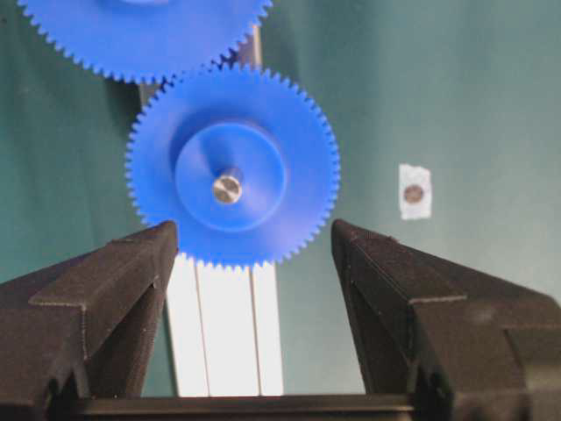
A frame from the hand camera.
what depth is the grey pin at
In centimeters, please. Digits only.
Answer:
24.1
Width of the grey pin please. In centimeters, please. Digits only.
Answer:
1.2
